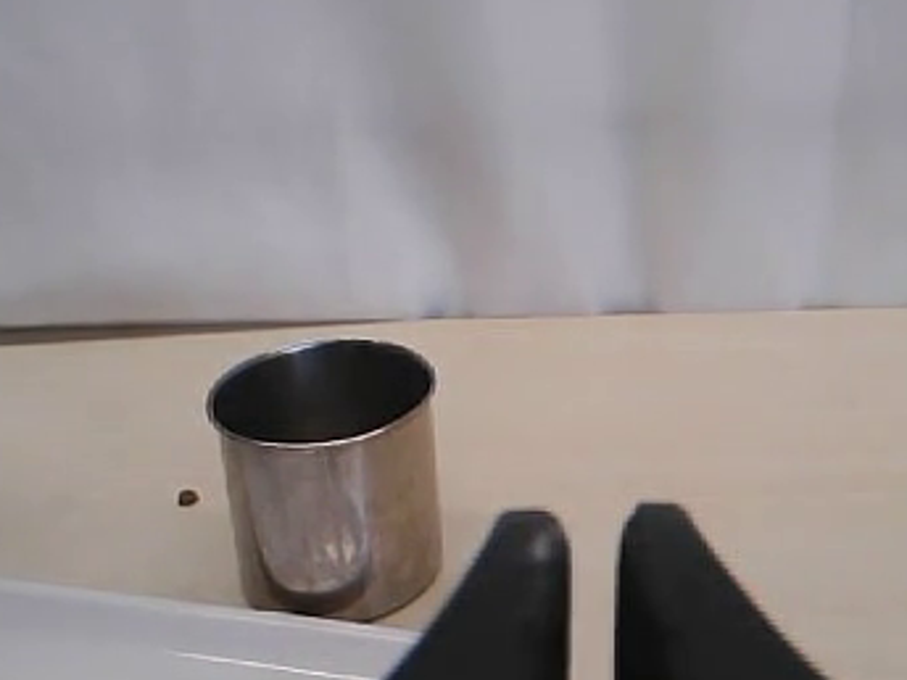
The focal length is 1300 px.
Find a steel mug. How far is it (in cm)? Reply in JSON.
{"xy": [349, 452], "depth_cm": 45.0}
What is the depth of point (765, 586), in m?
0.49
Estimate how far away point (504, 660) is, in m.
0.09
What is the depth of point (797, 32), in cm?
66.0
